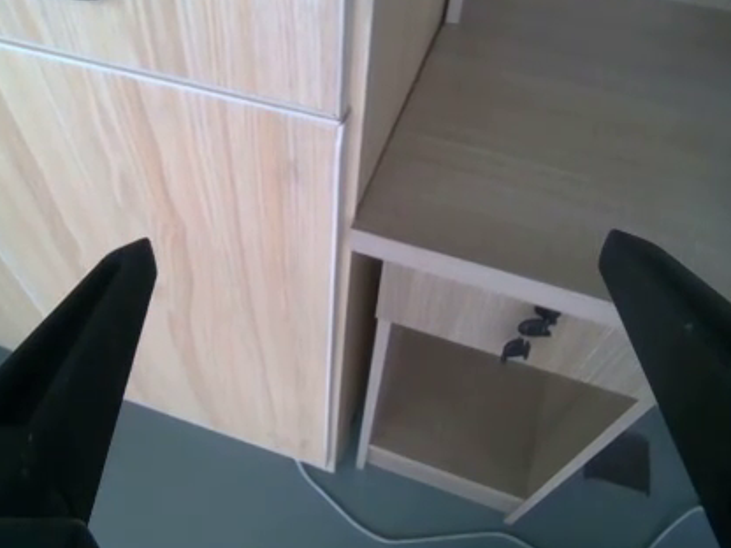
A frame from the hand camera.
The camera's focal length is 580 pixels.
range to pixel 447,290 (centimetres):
50.9
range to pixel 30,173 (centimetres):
52.3
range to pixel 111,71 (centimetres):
39.7
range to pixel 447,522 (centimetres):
99.9
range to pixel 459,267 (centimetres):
46.4
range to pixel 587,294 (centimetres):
44.8
